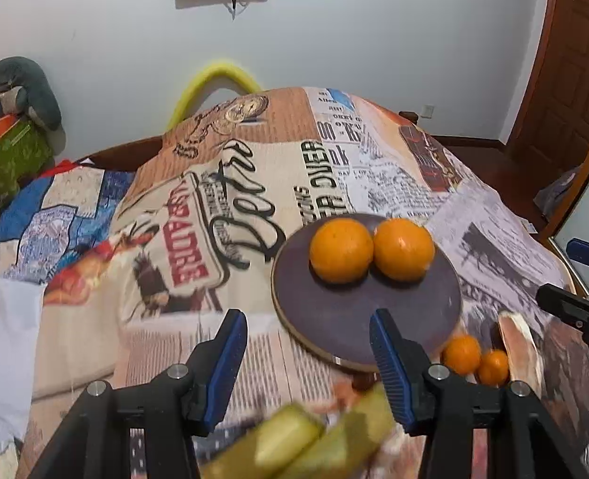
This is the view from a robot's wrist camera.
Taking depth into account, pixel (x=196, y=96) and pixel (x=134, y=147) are 644 millimetres apart.
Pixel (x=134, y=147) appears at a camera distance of 743 millimetres.
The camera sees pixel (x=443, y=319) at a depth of 247 millimetres.
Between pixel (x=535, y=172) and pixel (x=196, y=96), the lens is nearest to pixel (x=196, y=96).
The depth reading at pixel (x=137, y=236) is 329 millimetres.
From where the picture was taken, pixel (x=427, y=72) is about 1392 millimetres away.
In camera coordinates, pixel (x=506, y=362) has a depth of 192 millimetres.
